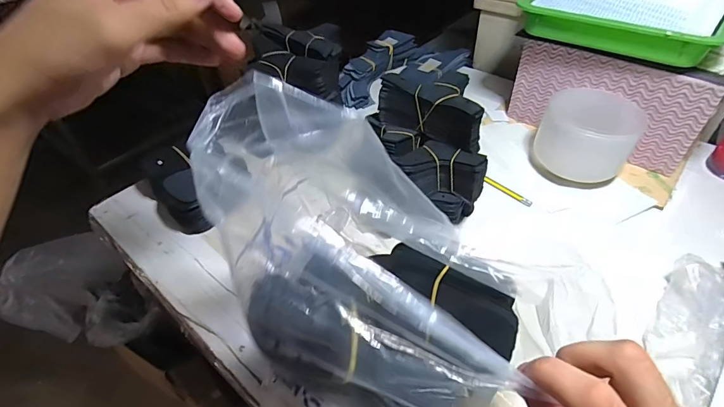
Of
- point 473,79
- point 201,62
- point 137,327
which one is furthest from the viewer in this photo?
point 137,327

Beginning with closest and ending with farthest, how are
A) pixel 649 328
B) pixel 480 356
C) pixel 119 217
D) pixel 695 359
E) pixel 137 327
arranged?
pixel 480 356 < pixel 695 359 < pixel 649 328 < pixel 119 217 < pixel 137 327

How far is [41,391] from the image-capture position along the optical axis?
3.814 feet

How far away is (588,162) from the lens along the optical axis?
1.813 ft

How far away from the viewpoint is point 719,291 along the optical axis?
40.5 centimetres

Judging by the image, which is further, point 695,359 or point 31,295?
point 31,295

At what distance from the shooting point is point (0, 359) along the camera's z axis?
113.9 cm

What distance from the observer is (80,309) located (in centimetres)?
101.2

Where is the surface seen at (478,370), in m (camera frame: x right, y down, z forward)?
(0.061, 0.087, 0.205)

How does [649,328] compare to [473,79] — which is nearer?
[649,328]

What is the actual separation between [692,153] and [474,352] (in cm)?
65.6

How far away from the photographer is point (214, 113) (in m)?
0.263

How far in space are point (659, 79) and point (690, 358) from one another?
0.352 meters

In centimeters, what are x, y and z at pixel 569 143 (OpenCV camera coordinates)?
(29.1, -8.5, 55.1)

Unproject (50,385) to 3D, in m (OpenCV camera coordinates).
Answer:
(-0.931, 0.543, 1.174)

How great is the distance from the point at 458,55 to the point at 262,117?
71.5 cm

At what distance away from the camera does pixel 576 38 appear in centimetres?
53.4

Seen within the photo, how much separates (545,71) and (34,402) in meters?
1.572

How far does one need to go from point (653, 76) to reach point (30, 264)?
1170 mm

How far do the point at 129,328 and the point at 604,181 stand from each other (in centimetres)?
105.0

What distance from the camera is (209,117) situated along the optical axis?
26.1cm

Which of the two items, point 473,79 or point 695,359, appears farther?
point 473,79

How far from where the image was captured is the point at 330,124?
26.9cm
